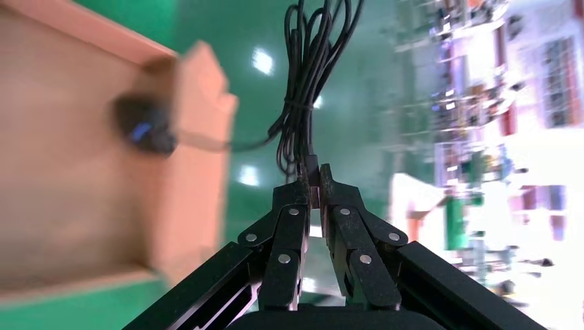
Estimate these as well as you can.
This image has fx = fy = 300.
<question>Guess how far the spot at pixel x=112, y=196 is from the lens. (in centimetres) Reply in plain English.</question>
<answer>Seen from the camera, the spot at pixel x=112, y=196 lies at a depth of 31.8 centimetres.</answer>
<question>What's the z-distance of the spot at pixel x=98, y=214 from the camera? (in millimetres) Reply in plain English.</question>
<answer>The range from the camera to the spot at pixel x=98, y=214 is 306 millimetres.</answer>
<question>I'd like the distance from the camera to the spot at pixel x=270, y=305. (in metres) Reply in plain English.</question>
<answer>The camera is separated from the spot at pixel x=270, y=305 by 0.072 metres.</answer>
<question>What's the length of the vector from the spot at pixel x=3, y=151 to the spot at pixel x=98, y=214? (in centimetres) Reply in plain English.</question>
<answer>The Euclidean distance from the spot at pixel x=3, y=151 to the spot at pixel x=98, y=214 measures 9.4 centimetres.</answer>
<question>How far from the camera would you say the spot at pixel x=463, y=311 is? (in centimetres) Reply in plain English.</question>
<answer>From the lens, the spot at pixel x=463, y=311 is about 7.4 centimetres away.</answer>
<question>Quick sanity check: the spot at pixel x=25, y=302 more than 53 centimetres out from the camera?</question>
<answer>No</answer>
